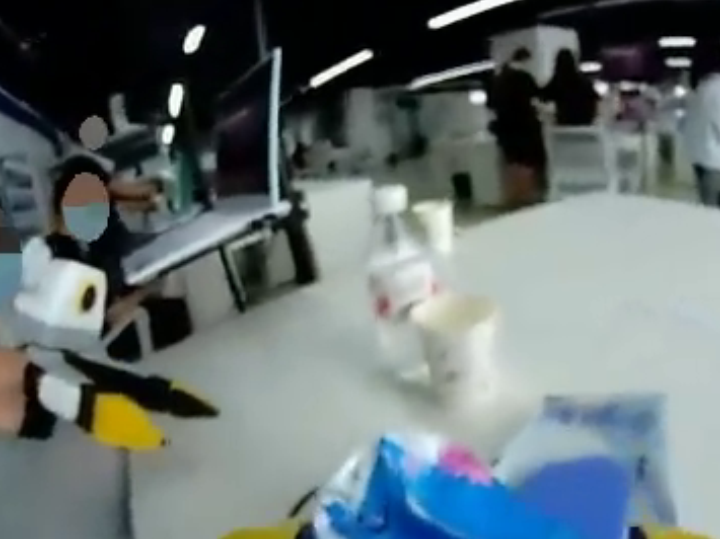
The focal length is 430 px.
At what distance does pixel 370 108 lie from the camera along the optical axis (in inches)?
191.79

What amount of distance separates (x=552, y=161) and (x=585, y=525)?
9.350ft

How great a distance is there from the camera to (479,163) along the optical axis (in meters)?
4.59

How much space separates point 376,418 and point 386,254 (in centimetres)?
14.2

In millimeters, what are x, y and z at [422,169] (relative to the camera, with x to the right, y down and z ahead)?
(719, -1229, 5099)

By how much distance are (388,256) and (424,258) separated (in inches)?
1.28

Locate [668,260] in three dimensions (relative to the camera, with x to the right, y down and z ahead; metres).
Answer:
(0.463, -0.031, 0.535)

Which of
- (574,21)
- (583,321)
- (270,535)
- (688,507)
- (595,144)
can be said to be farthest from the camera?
(574,21)

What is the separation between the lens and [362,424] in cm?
35.2

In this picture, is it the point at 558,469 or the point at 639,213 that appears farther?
the point at 639,213

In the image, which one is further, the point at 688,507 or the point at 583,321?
the point at 583,321

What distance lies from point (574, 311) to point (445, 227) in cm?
33.6

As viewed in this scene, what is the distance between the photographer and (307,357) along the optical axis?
1.629 ft

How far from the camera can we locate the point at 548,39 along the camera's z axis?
402.0 centimetres

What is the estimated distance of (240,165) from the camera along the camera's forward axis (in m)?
0.74

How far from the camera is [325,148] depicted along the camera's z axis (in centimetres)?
486.9

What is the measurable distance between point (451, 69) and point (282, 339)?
16.292 ft

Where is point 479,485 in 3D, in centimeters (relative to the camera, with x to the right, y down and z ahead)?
(6.4, 12.1, 21.1)

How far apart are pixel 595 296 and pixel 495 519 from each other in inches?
15.02

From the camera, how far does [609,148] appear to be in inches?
91.55

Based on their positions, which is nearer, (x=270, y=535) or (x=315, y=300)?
(x=270, y=535)

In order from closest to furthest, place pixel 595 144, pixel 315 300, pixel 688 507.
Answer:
pixel 688 507 < pixel 315 300 < pixel 595 144

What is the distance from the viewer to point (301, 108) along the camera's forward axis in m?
4.70
